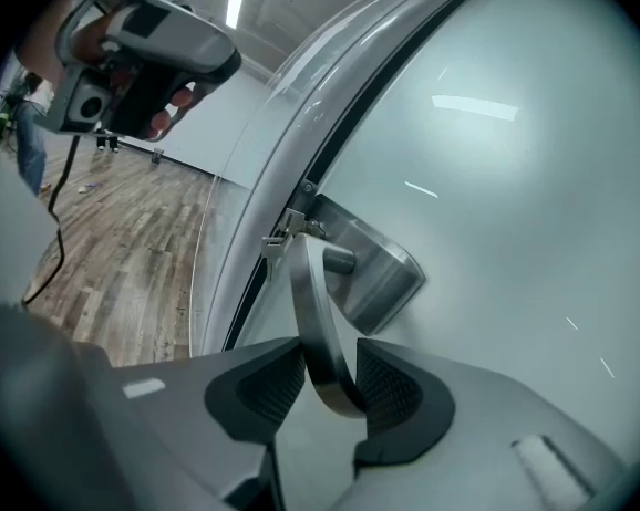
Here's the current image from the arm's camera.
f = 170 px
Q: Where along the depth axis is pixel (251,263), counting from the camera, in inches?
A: 10.1 in
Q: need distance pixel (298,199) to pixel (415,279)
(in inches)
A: 6.7 in
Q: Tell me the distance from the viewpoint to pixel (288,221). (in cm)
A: 17.8 cm
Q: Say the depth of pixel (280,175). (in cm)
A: 20.0 cm
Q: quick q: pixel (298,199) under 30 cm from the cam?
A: yes
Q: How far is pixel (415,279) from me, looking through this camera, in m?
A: 0.125 m
